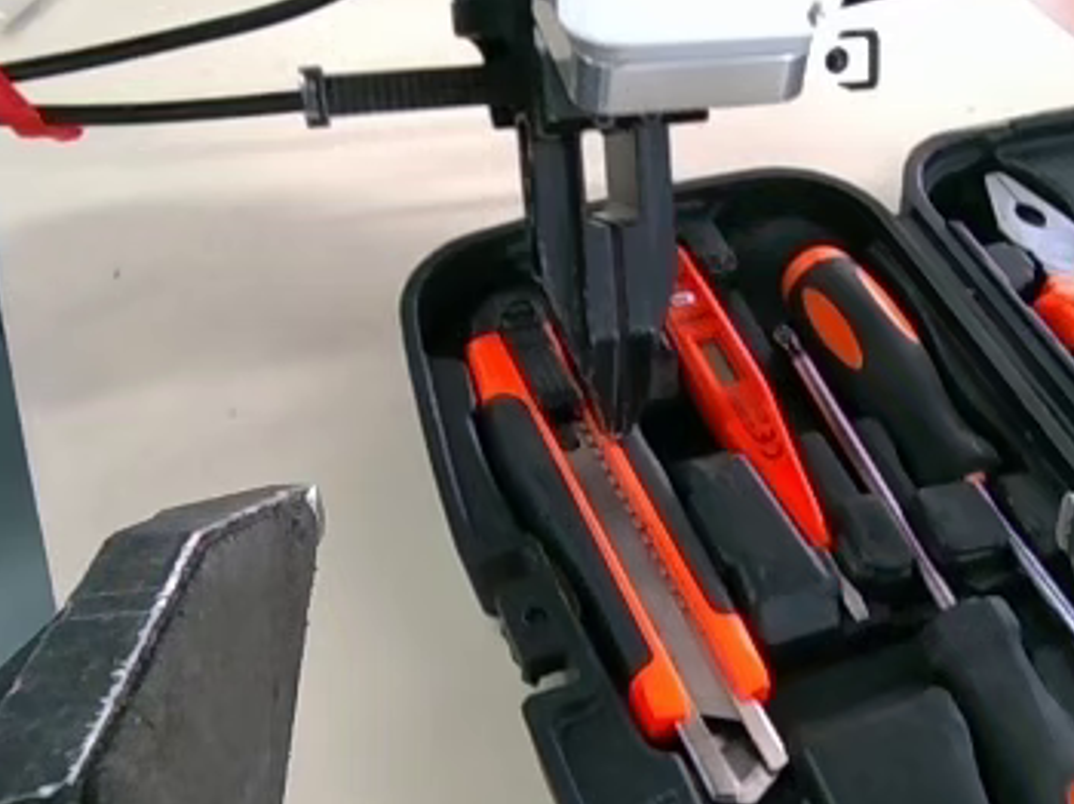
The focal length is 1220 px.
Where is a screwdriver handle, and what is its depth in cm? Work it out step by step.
Pixel: (863, 336)
Opposite edges: (844, 394), (922, 344)
Apparent size = sqrt((922 - 844)^2 + (394 - 344)^2) = 93 px
True size: about 2.3 cm
Distance from the camera = focal length * true size / apparent size = 1220 * 2.3 / 93 = 30.2 cm
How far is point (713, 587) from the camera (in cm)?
26.0
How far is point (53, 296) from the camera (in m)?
0.329
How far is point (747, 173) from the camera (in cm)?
33.4
